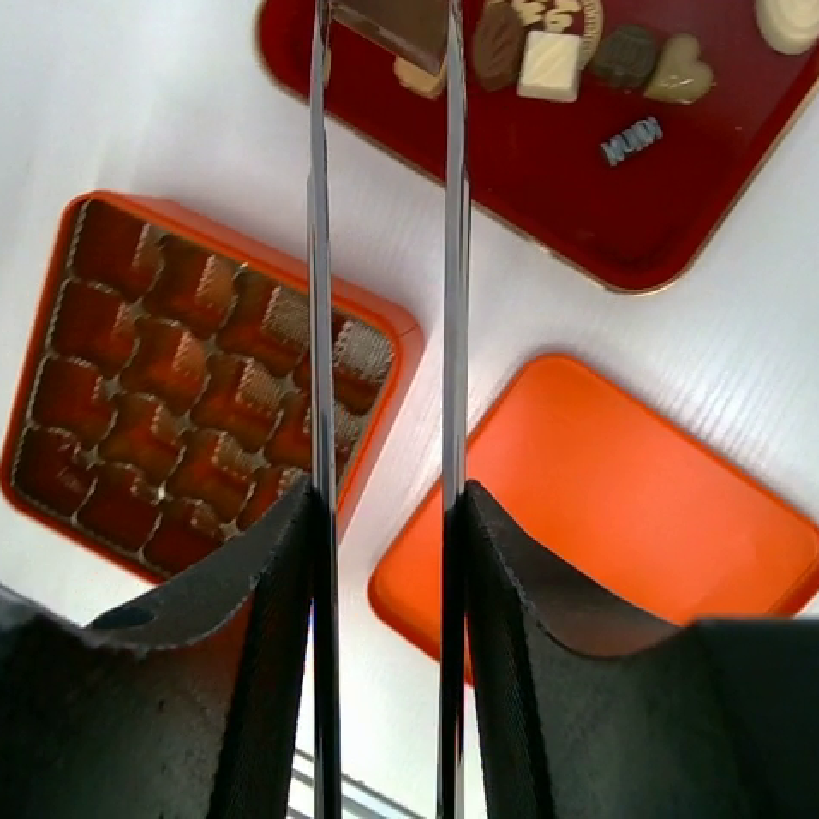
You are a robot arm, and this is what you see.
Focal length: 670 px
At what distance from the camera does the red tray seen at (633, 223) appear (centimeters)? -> 32.0 cm
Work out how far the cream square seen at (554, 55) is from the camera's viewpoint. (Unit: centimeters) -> 29.7 cm
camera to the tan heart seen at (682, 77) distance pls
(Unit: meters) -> 0.293 m
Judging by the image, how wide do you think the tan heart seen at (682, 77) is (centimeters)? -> 2.6 cm
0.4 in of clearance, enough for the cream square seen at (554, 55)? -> nope
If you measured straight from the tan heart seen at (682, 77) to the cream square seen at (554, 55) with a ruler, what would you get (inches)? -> 2.2 in
